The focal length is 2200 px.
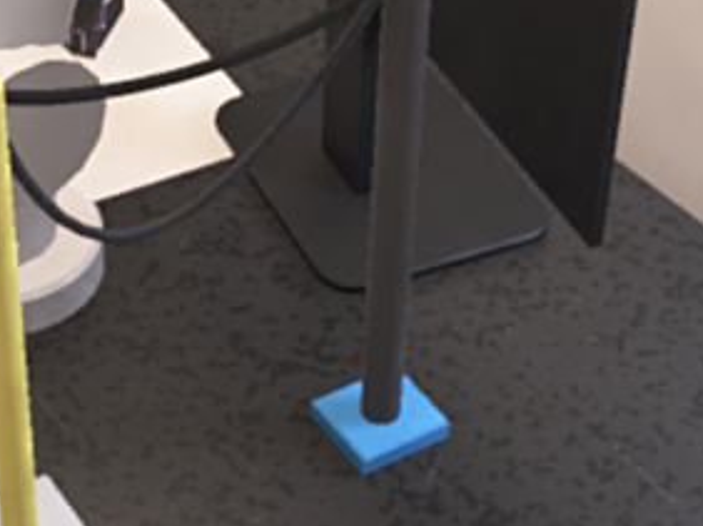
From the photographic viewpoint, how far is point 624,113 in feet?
6.053

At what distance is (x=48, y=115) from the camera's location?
130.7 centimetres

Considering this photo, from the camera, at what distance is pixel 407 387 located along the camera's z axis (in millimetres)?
1350

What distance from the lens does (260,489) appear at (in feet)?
4.274

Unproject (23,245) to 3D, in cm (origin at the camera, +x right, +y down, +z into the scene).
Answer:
(-20.7, -1.1, 138.1)

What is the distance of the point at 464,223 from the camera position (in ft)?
4.840

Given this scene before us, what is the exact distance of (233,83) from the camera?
1601 millimetres

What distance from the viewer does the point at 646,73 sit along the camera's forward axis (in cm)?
180.0

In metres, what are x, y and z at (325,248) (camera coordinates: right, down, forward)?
(-0.017, -0.010, 1.451)

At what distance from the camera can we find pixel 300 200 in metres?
1.486

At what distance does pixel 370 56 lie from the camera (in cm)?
141.7
